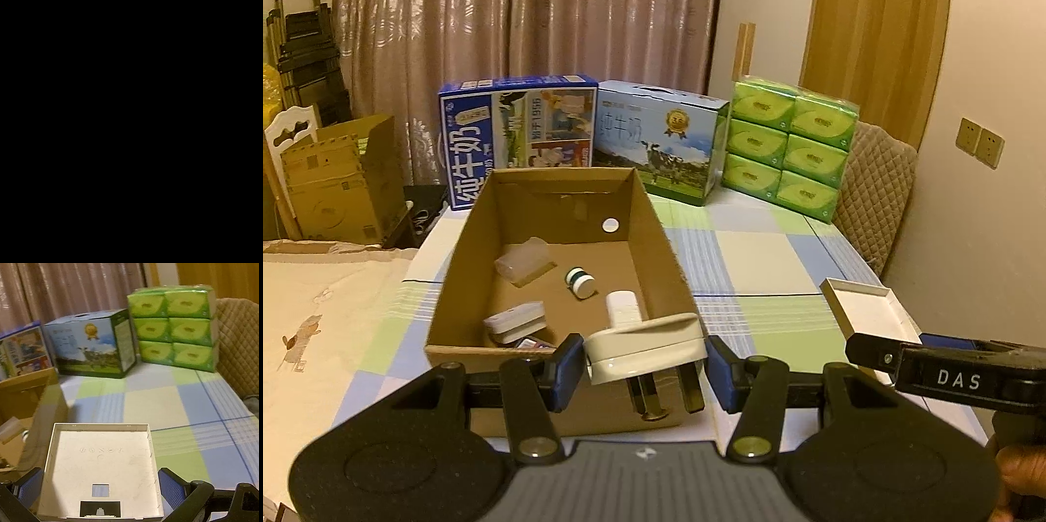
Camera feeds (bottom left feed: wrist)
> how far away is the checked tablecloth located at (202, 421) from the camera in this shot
Looks like 45.3 centimetres.
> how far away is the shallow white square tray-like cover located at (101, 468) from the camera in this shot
Looks like 14.0 centimetres.
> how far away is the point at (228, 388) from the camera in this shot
Looks like 55.3 centimetres.
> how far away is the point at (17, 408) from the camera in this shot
Looks like 54.1 centimetres.
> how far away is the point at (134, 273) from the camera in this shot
Looks like 141.0 centimetres.
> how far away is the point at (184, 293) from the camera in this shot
Looks like 55.2 centimetres.
